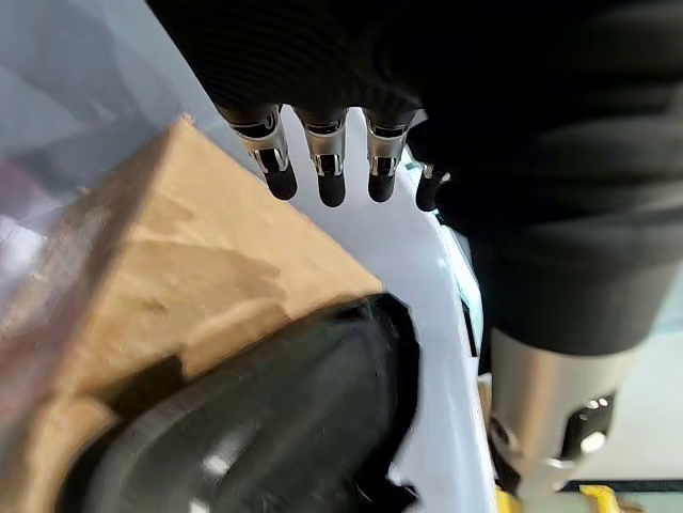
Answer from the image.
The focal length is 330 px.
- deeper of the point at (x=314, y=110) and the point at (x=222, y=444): point at (x=222, y=444)
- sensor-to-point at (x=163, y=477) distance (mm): 112
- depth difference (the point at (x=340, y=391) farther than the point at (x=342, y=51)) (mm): 82
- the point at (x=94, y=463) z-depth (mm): 104
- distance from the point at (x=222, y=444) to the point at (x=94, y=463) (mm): 38
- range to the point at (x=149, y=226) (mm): 160
